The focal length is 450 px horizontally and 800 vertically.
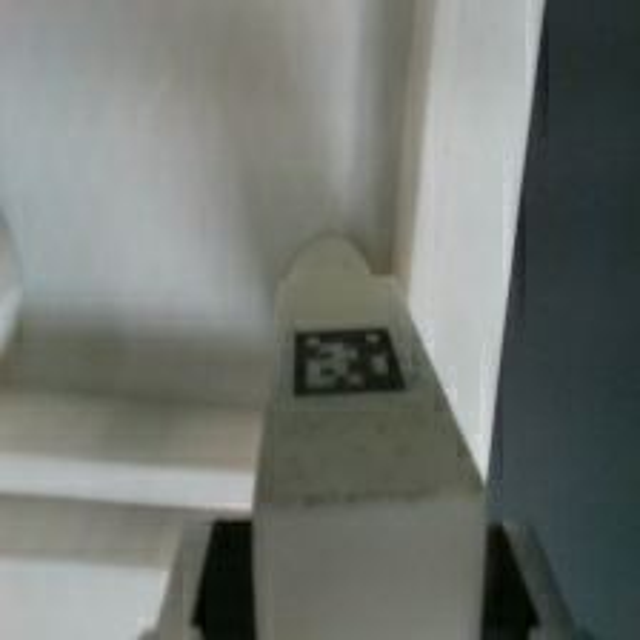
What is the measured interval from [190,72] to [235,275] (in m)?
0.037

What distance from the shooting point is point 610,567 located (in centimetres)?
17.2

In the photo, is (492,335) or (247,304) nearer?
(492,335)

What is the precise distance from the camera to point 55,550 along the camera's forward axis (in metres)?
0.129

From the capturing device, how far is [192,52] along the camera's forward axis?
0.134 metres

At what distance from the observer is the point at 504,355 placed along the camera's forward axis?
0.156 metres

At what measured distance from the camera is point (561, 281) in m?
0.153

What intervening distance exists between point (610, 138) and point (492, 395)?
0.218ft

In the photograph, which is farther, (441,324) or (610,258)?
(610,258)

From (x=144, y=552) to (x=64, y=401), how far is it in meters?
0.040

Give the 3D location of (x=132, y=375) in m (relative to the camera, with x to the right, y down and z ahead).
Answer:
(-0.062, 0.011, 0.147)

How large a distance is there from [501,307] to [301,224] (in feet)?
0.199

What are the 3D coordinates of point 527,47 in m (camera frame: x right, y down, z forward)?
(0.051, -0.038, 0.113)

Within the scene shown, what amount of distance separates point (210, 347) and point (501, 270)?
8.9 cm

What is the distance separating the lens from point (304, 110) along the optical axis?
13.8 centimetres

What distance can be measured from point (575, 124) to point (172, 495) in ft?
0.458

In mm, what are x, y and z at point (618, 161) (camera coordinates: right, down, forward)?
(96, -28, 148)

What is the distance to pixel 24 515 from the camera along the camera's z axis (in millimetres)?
127

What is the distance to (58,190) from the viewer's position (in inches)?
5.39

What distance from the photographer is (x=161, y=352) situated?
14.6 centimetres
